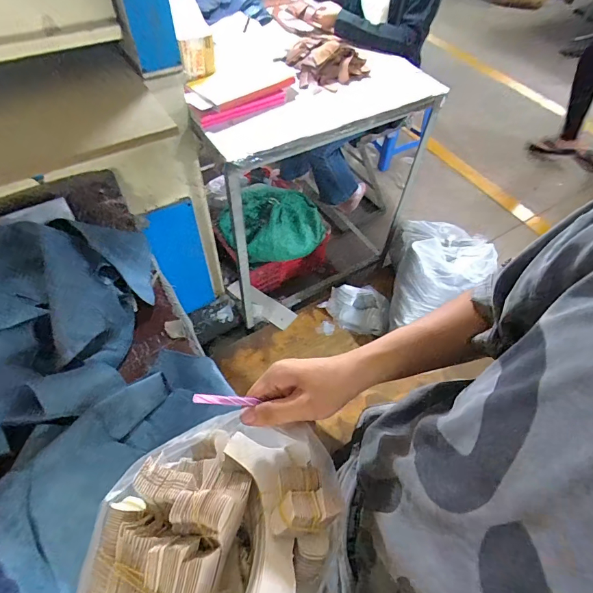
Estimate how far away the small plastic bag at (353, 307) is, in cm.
146.7
